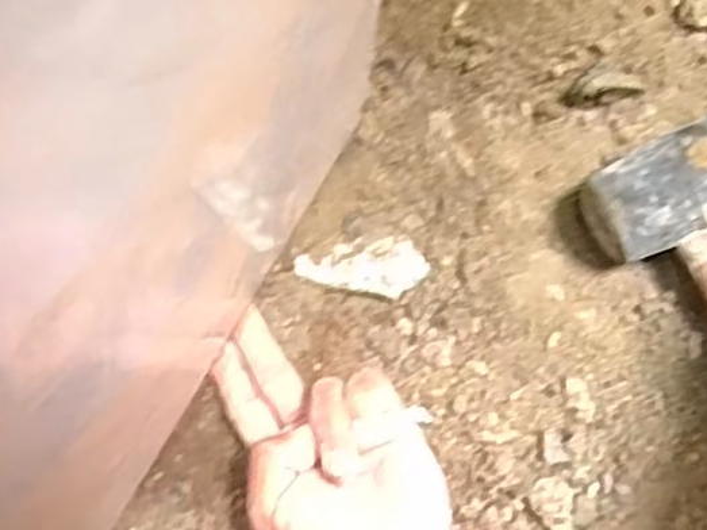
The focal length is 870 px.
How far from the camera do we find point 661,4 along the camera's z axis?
0.531 meters

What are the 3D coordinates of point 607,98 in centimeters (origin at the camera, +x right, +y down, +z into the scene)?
(15.1, -9.9, 51.5)

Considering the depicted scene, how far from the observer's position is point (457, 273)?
0.529 metres

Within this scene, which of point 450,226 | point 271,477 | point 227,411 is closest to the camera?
point 271,477

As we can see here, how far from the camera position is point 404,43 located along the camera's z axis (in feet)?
1.794

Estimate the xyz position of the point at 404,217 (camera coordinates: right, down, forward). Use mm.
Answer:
(32, -30, 551)

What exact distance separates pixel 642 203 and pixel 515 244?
86 millimetres

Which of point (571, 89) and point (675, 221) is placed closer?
point (675, 221)

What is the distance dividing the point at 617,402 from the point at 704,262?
0.094 meters

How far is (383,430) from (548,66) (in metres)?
0.239

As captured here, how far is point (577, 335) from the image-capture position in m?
0.515

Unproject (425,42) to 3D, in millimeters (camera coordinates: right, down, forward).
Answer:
(45, -138, 542)

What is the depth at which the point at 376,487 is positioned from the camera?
44.2 centimetres

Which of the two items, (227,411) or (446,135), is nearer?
(227,411)

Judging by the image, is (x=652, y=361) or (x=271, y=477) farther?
(x=652, y=361)

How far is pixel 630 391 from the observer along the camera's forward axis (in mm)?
507

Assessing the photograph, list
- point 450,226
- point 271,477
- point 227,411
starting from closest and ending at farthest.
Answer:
point 271,477 → point 227,411 → point 450,226

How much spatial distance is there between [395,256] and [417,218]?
28 mm

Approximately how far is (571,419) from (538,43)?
224 millimetres

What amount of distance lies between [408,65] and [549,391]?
0.219m

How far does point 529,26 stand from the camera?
52.4cm

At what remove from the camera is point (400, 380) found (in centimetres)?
51.4

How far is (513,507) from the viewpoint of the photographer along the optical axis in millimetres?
493
